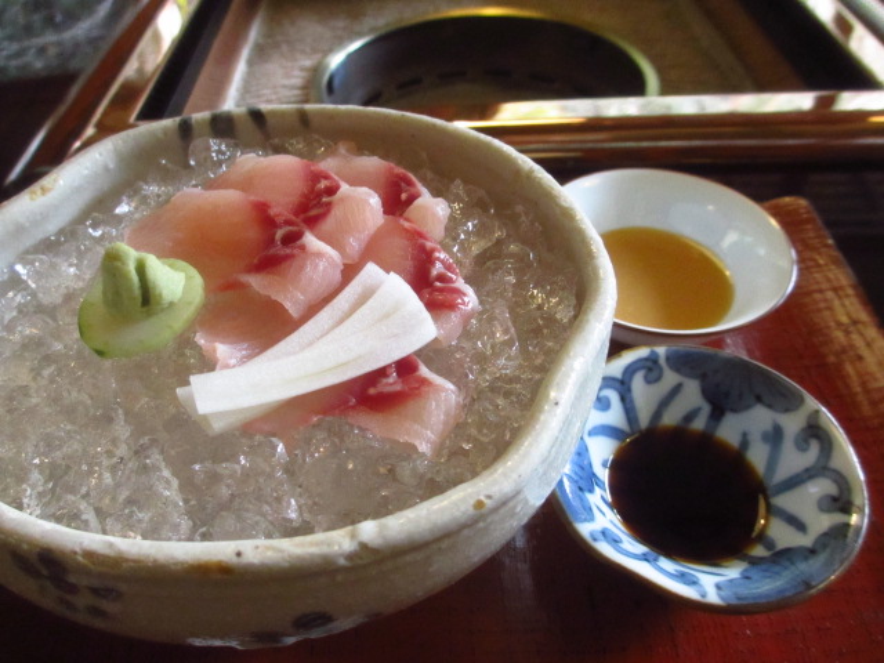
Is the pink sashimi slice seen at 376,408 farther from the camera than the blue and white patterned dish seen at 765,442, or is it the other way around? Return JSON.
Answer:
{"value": "blue and white patterned dish"}
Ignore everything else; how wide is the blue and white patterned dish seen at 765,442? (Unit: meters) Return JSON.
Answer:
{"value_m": 0.092}
